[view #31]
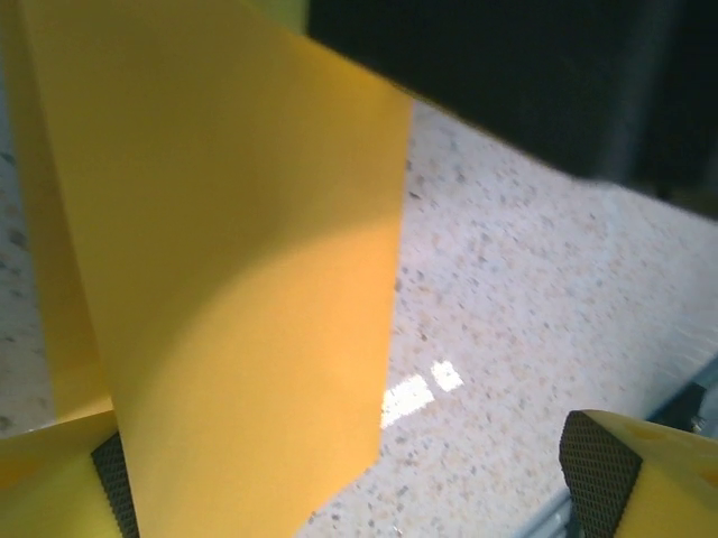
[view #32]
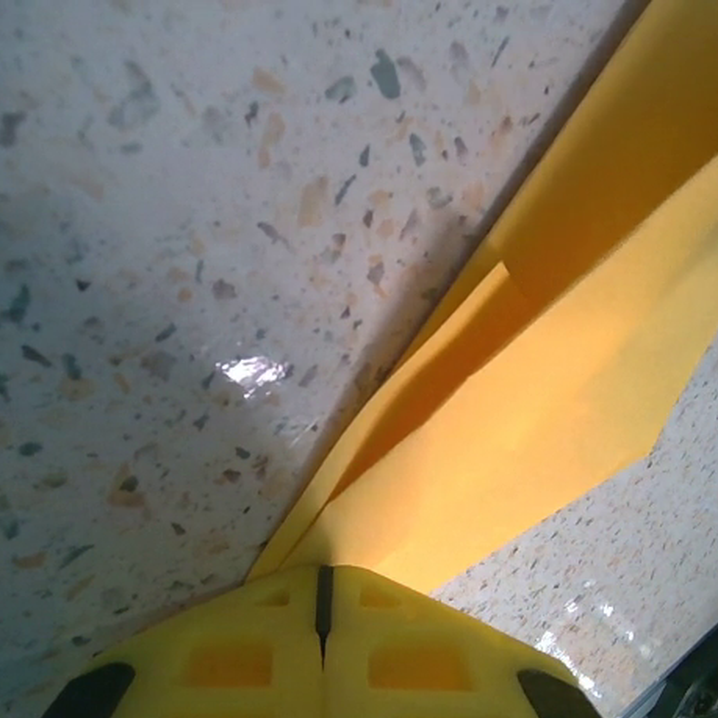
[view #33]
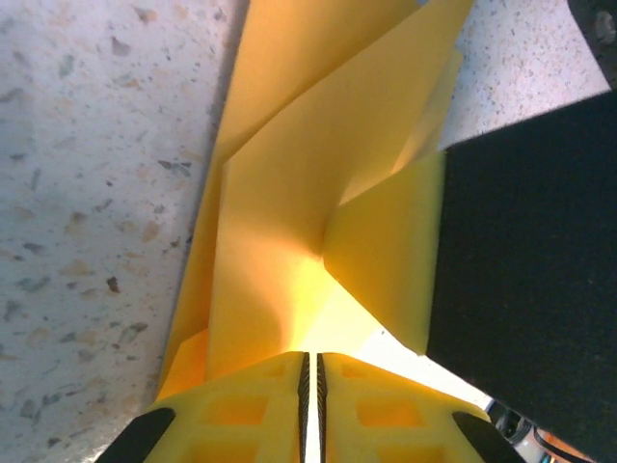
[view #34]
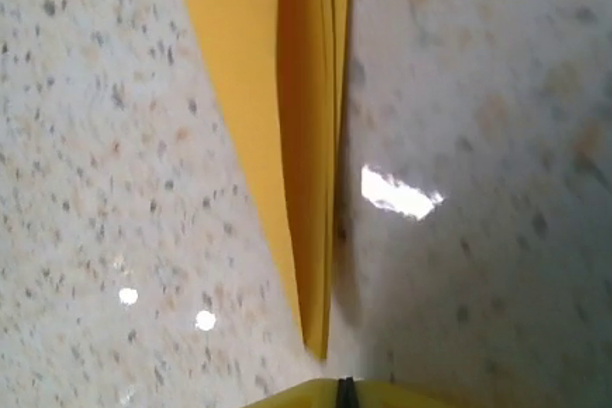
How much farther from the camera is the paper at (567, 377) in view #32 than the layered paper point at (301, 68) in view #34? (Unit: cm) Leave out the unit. 3.2
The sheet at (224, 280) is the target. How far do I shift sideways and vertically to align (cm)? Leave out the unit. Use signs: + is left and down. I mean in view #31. 3.4, -2.2
